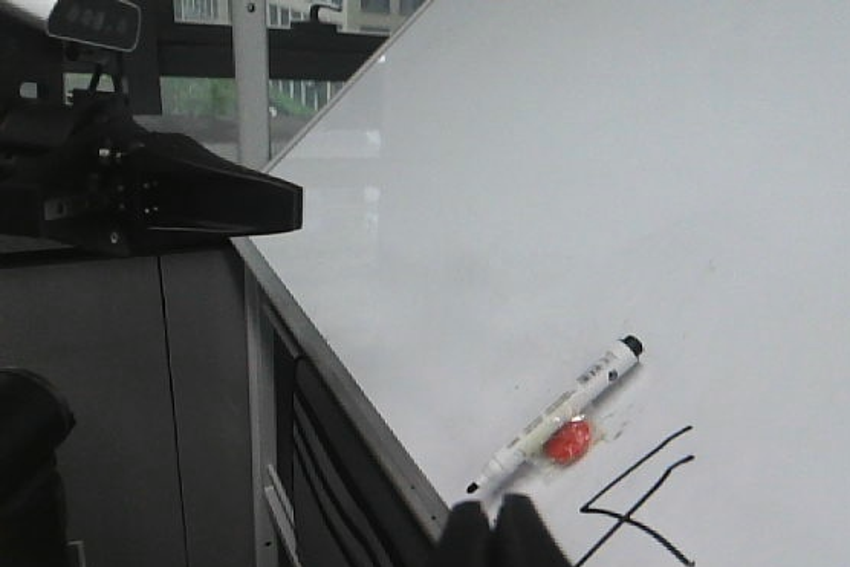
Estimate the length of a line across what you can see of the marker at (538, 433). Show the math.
Actual span ≈ 12.5 cm
Opposite edges: (478, 489), (638, 341)
Span in the image = sqrt((638 - 478)^2 + (489 - 341)^2) = 218 px
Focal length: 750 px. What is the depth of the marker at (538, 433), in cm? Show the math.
Depth = focal length * actual span / span in the image = 750 * 12.5 / 218 = 43.0 cm
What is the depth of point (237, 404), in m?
1.129
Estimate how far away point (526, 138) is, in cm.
63.3
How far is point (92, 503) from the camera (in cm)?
108.7
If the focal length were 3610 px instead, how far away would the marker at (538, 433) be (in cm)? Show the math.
Depth = focal length * actual span / span in the image = 3610 * 12.5 / 218 = 207.0 cm
